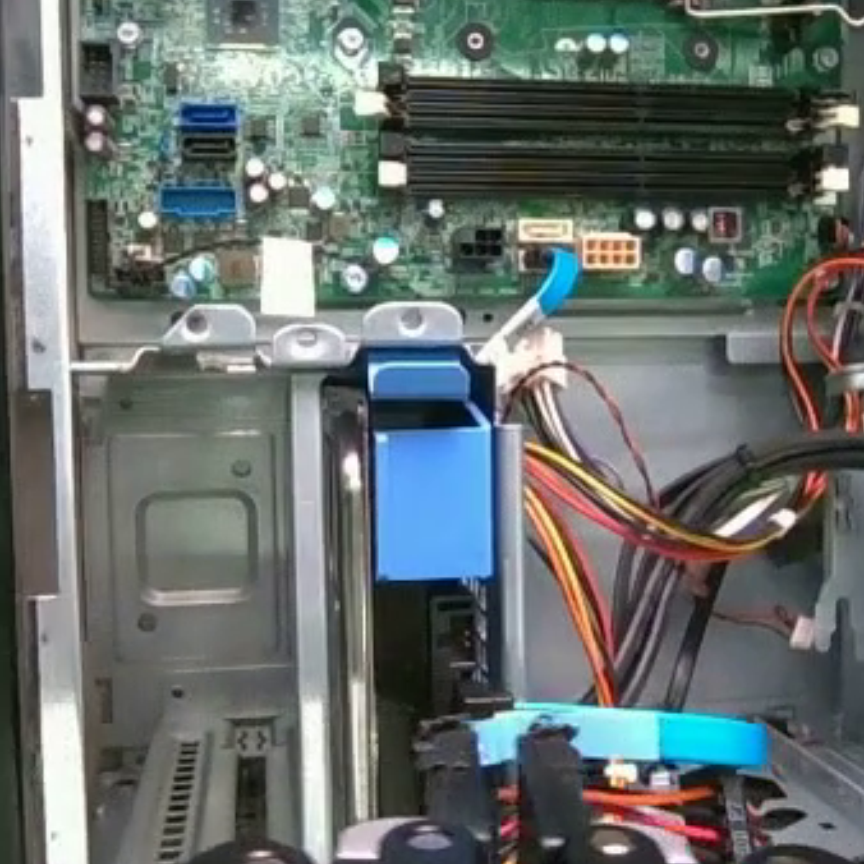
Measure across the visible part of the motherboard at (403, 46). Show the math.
True size: about 24.3 cm
Edges: (80, 46), (839, 46)
Size in pixels = 839 - 80 = 759 px
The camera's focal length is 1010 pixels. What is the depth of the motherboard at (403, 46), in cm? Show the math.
Distance from the camera = focal length * true size / size in pixels = 1010 * 24.3 / 759 = 32.3 cm
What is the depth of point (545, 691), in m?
0.338
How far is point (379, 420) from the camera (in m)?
0.176
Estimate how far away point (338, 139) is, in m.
0.311
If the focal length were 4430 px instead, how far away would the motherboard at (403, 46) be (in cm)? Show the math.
Distance from the camera = focal length * true size / size in pixels = 4430 * 24.3 / 759 = 141.8 cm
